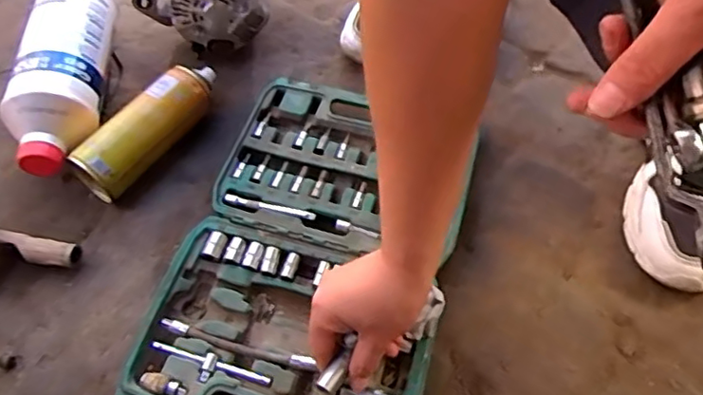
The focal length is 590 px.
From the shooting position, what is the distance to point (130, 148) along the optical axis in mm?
616

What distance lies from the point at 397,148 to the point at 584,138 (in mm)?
389

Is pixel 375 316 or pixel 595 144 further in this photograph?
pixel 595 144

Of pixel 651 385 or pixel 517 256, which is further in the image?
pixel 517 256

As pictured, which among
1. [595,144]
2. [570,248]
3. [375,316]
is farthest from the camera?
[595,144]

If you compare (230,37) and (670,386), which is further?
(230,37)

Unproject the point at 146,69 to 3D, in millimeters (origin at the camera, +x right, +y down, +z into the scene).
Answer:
(-266, -165, 756)

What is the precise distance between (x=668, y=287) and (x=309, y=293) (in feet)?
1.096

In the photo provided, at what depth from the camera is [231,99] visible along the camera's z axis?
28.26 inches

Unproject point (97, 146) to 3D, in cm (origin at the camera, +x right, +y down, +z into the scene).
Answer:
(-26.5, -5.3, 61.0)

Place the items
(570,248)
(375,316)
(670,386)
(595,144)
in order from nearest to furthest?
(375,316) < (670,386) < (570,248) < (595,144)

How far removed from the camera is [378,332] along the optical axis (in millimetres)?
446

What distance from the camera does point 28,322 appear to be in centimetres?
57.7

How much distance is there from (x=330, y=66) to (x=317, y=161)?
16.1cm

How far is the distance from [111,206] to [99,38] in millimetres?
202

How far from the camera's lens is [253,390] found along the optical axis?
20.15 inches

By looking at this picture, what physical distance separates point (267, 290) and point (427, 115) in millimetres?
293

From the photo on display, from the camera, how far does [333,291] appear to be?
457mm

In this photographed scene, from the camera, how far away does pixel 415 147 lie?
14.01 inches

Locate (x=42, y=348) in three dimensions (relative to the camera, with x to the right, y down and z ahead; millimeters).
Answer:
(-297, 145, 567)

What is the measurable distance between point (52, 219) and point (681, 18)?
61.1cm

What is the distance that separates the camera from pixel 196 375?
519mm

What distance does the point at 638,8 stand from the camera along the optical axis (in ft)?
0.939
